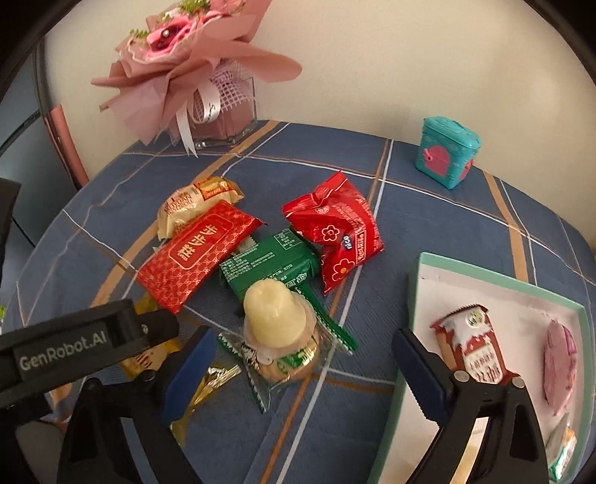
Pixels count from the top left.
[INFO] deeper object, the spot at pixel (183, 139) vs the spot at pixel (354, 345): the spot at pixel (183, 139)
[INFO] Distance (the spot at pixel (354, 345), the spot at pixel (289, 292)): 0.06 metres
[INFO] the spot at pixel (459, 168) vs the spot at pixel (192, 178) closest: the spot at pixel (459, 168)
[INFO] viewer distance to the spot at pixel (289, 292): 0.13 metres
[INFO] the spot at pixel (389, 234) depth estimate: 0.22 metres
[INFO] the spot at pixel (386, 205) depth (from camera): 0.24 metres
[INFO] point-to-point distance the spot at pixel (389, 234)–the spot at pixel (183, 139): 0.31 metres
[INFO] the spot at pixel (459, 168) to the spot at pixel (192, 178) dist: 0.38 metres
